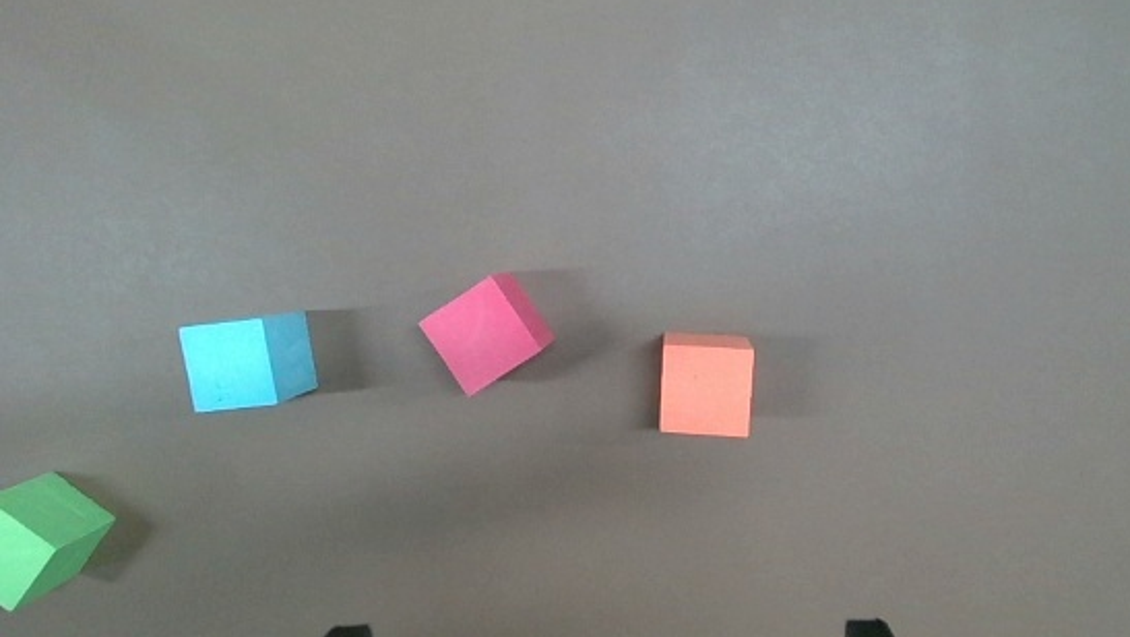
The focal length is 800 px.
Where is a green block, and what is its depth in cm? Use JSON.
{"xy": [52, 526], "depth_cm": 56.5}
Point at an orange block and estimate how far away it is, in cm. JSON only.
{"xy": [705, 369], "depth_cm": 51.9}
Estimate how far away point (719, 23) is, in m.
0.546
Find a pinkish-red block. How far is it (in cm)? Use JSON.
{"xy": [488, 329], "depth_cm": 52.1}
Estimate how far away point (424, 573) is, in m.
0.612
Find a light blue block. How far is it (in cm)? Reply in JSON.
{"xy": [250, 360], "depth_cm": 52.6}
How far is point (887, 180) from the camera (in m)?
0.558
